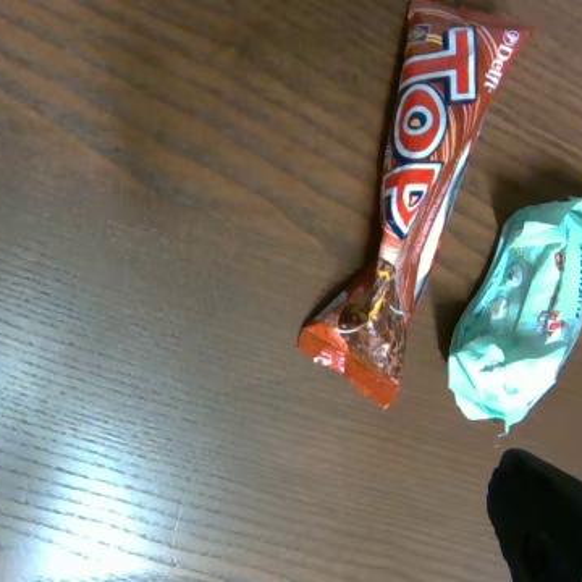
<question>gripper cam: up or down to line up with the snack bag near (x=463, y=46)?</question>
<answer>Go up to aim at the snack bag near (x=463, y=46).</answer>
<question>What is the lateral distance, with direction, from the gripper tips to the teal packet? [inches] Round it.</question>
<answer>From here, 5 inches right.</answer>
<question>Quick one: lateral offset from the jaws to the snack bag near (x=463, y=46)? [inches] Round it.</question>
<answer>Something like 4 inches right.</answer>
<question>Forward distance along the gripper's axis, fingertips to the snack bag near (x=463, y=46)? [inches] Round it.</question>
<answer>Approximately 7 inches.</answer>
<question>How far to go forward till I'm level with the teal packet? [inches] Round it.</question>
<answer>That'd be 5 inches.</answer>
